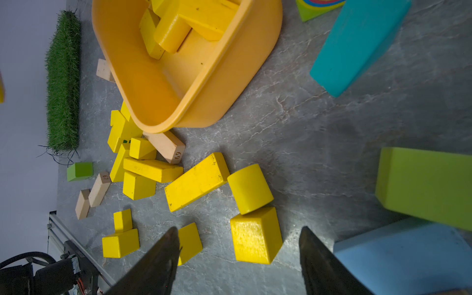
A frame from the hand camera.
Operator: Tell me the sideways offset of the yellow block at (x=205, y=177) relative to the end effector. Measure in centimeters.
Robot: 3.3 centimeters to the left
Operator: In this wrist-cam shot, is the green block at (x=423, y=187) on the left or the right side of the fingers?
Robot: right
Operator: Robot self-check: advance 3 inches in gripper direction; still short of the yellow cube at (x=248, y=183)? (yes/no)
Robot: no
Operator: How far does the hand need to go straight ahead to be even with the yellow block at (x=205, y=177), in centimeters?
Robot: about 7.4 centimeters
